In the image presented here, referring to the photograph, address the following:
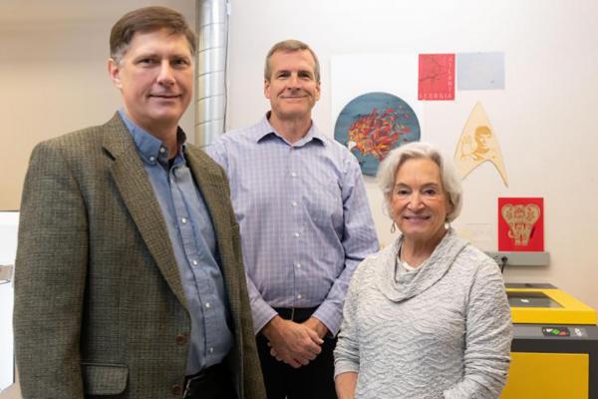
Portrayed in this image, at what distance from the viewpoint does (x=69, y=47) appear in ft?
9.07

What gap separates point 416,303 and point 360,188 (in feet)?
2.02

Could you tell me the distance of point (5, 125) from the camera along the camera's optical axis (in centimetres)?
283

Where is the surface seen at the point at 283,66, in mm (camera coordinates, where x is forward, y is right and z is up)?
(1779, -48, 416)

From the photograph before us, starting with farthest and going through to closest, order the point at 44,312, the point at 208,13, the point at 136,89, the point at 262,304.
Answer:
the point at 208,13
the point at 262,304
the point at 136,89
the point at 44,312

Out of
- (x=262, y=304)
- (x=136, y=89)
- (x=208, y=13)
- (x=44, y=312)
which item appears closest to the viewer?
(x=44, y=312)

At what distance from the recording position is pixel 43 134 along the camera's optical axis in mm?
2816

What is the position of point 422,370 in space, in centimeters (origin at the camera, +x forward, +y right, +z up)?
(128, 28, -38)

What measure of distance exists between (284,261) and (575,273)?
4.95ft

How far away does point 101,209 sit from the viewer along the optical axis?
40.9 inches

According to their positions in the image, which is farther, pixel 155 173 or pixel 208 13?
pixel 208 13

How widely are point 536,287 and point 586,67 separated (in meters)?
1.00

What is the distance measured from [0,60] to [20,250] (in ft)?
7.19

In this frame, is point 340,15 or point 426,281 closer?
point 426,281

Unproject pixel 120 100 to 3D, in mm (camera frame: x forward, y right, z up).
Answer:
(2768, -870, 482)

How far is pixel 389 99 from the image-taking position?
2578 mm

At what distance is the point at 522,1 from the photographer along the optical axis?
2518mm

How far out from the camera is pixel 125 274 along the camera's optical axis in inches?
41.2

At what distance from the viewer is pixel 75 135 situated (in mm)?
1092

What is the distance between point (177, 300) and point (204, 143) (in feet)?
4.80

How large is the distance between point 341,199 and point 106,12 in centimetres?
167

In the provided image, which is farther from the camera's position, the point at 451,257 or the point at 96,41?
the point at 96,41

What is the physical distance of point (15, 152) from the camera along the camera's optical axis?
2.83m
